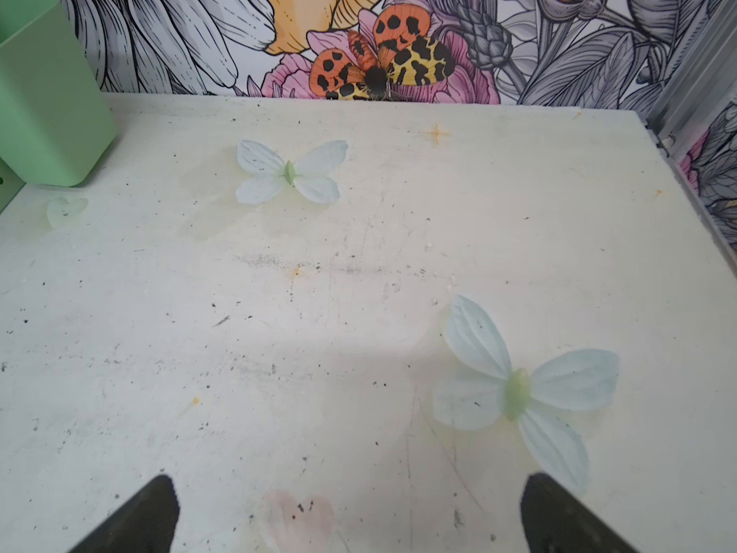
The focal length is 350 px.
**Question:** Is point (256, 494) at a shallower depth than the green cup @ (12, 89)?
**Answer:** Yes

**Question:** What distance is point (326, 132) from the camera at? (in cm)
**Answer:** 34.9

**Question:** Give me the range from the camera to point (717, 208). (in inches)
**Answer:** 14.2

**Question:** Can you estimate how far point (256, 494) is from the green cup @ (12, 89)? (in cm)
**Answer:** 28.7

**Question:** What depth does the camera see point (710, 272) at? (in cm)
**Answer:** 26.7

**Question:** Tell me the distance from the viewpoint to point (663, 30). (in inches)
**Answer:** 14.0

